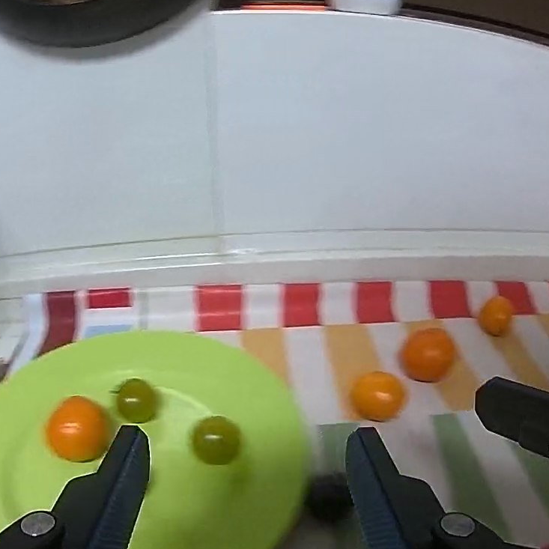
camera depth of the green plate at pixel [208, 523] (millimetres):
224
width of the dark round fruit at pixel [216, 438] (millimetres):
28
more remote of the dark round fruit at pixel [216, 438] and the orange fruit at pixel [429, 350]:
orange fruit
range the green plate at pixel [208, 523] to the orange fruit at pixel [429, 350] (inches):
7.4
